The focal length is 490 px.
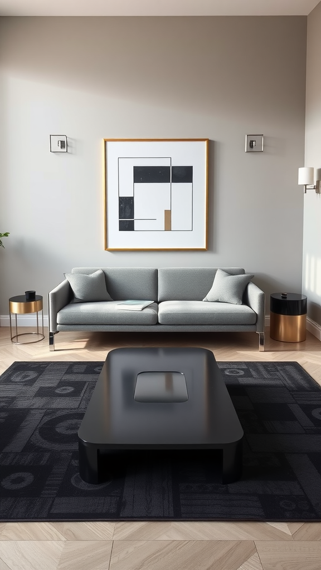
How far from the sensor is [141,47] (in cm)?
506

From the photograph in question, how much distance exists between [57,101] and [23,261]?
1.75m

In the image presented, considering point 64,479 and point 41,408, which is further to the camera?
point 41,408

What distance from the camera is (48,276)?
17.7 feet

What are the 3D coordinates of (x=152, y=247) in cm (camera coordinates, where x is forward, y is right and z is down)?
(532, -9, -40)

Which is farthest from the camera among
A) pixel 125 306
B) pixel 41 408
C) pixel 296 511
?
pixel 125 306

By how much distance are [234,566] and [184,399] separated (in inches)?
39.3

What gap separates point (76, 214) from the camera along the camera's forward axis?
17.4 feet

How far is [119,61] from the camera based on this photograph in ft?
16.7

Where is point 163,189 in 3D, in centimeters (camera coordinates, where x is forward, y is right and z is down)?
(523, 3, -102)

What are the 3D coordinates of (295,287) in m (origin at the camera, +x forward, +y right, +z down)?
(5.38, 1.48, 0.03)

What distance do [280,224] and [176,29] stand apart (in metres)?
2.28

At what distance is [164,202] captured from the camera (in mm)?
5242

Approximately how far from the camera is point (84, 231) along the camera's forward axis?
532 cm

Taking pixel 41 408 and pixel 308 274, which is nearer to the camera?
pixel 41 408

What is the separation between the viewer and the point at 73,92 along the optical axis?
16.8ft

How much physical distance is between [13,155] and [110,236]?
1332mm

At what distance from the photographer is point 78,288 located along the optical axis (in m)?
4.87

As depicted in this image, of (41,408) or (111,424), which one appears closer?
(111,424)

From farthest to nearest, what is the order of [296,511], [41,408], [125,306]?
[125,306] → [41,408] → [296,511]

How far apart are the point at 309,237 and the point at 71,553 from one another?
4019 millimetres

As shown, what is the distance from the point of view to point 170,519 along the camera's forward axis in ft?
6.93

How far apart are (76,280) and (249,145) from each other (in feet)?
7.50
